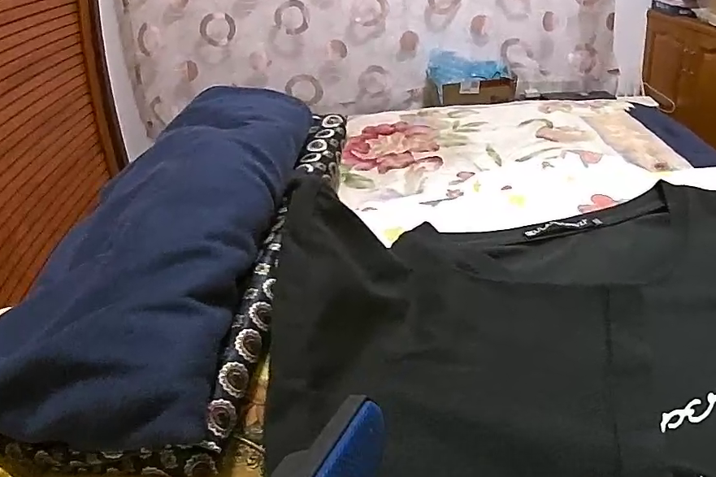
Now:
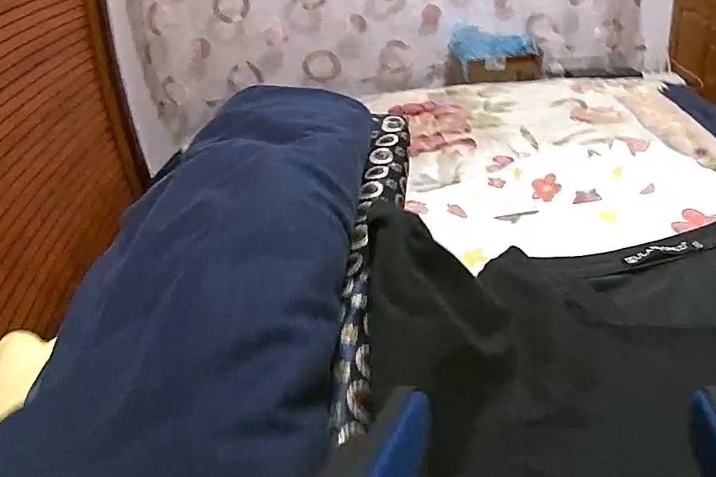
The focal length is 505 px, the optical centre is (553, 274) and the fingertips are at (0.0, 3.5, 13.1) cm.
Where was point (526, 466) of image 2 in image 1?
[399, 388]
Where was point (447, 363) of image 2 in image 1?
[339, 297]
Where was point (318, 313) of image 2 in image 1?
[233, 242]
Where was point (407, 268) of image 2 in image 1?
[310, 219]
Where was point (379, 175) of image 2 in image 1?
[311, 159]
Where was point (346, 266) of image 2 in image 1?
[270, 222]
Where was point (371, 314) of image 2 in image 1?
[281, 254]
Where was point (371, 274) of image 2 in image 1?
[285, 225]
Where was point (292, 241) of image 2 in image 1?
[220, 195]
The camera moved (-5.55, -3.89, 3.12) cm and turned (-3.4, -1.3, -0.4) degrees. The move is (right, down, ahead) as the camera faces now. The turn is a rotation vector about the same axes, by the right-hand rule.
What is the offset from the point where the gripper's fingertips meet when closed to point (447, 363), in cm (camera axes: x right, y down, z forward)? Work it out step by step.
Same point in image 1: (339, 297)
Lens distortion: small
Corrected for the turn = (339, 297) rotated by (3.4, 1.3, 0.4) degrees = (353, 266)
Disparity in y = 266 - 363 = -97 px
Pixels from centre = 266 - 274 = -8 px
Depth = (focal length * move down - pixels from centre * move ahead) / disparity = (505 * (-3.89) - (-8) * 3.12) / (-97) = (-1964.45 - (-24.96)) / (-97) = -1939.49 / (-97) = 20.0 cm
Right of the camera = (x - centre x) * depth / focal length = (447 - 553) * 20.0 / 505 = -4.2 cm
Down from the camera = (y - centre y) * depth / focal length = (363 - 274) * 20.0 / 505 = 3.5 cm
From the fingertips = (right, down, depth) - fingertips = (-4.2, 3.5, 20.0) - (0.0, 3.5, 13.1) = (-4.2, 0.0, 6.9) cm
Is that point where the fingertips would close? no
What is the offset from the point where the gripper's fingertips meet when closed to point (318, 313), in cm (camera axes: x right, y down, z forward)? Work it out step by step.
Same point in image 1: (233, 242)
Lens distortion: too large to triangulate
Depth by eye ~ 15.8 cm
Right of the camera ~ -8.0 cm
Down from the camera ~ 1.3 cm
From the fingertips = (right, down, depth) - fingertips = (-8.0, 1.3, 15.8) - (0.0, 3.5, 13.1) = (-8.0, -2.2, 2.7) cm
Is that point where the fingertips would close? no
